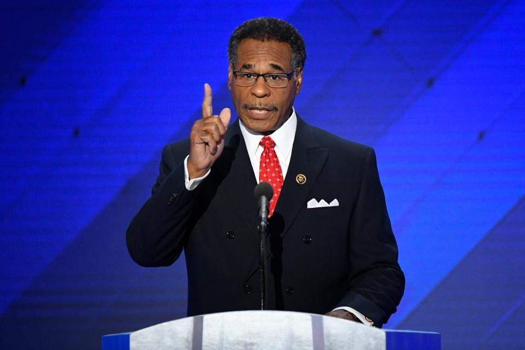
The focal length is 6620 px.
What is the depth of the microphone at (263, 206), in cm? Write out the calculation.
Opposite edges: (263, 182), (263, 309)
True size across the view ≈ 25.5 cm
Apparent size = 309 − 182 = 127 px
Distance = focal length × true size / apparent size = 6620 × 25.5 / 127 = 1329.2 cm
